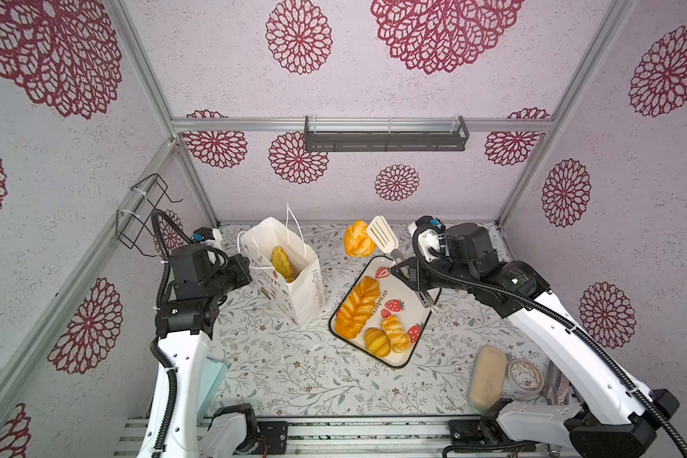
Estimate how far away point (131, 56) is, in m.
0.780
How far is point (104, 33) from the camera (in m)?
0.711
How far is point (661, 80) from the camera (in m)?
0.649
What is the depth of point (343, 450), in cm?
75.4
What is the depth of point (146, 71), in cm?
81.2
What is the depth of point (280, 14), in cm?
74.3
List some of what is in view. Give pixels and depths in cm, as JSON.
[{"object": "twisted bread", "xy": [399, 340], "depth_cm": 88.2}, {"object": "white paper bag", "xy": [277, 256], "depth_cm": 96.3}, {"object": "yellow bun", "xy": [377, 342], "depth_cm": 87.2}, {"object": "long braided orange bread", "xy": [355, 312], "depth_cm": 95.5}, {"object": "striped bread roll", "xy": [282, 264], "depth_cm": 95.5}, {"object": "beige sponge block", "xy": [487, 381], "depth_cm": 80.4}]
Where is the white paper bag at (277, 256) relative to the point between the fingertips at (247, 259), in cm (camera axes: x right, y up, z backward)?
2.7, 0.5, -21.8
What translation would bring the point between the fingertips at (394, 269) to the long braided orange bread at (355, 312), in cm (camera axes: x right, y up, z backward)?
-8.0, -15.0, -26.5
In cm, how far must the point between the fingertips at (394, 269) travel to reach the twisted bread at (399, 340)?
29.5
